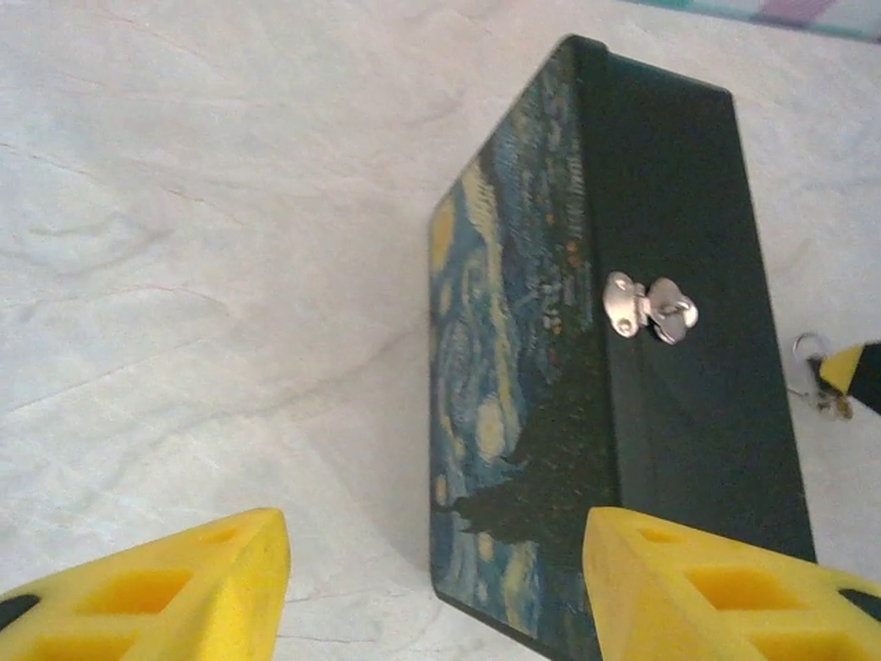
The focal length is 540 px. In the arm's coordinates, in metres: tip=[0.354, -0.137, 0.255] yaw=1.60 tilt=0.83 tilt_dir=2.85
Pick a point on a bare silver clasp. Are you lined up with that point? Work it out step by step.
Bare silver clasp: at (650, 307)
Where the gripper would land, going straight down: (299, 522)
Error right in the picture ≈ 0.097 m
Error up in the picture ≈ 0.071 m
Picture right, in the arm's axes = (cos(yaw), sin(yaw)) = (cos(1.60), sin(1.60)) = (-0.029, 1.000)
Picture up, in the arm's axes = (-sin(yaw), cos(yaw)) = (-1.000, -0.029)
Move = error right * picture right + error up * picture up = 0.097 * (-0.029, 1.000) + 0.071 * (-1.000, -0.029) = (-0.074, 0.095) m
New position = tip + move = (0.354, -0.137) + (-0.074, 0.095) = (0.280, -0.042) m
Distance to move = sqrt((-0.074)^2 + 0.095^2) = 0.120 m
Lined up (within 0.02 m)? 0.120 >= 0.02, so no
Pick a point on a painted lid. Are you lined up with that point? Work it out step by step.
Painted lid: at (503, 373)
Where the gripper would land, going straight down: (299, 522)
Error right in the picture ≈ 0.076 m
Error up in the picture ≈ 0.065 m
Picture right, in the arm's axes = (cos(yaw), sin(yaw)) = (cos(1.60), sin(1.60)) = (-0.029, 1.000)
Picture up, in the arm's axes = (-sin(yaw), cos(yaw)) = (-1.000, -0.029)
Move = error right * picture right + error up * picture up = 0.076 * (-0.029, 1.000) + 0.065 * (-1.000, -0.029) = (-0.067, 0.074) m
New position = tip + move = (0.354, -0.137) + (-0.067, 0.074) = (0.287, -0.063) m
Distance to move = sqrt((-0.067)^2 + 0.074^2) = 0.100 m
Lined up (within 0.02 m)? 0.100 >= 0.02, so no
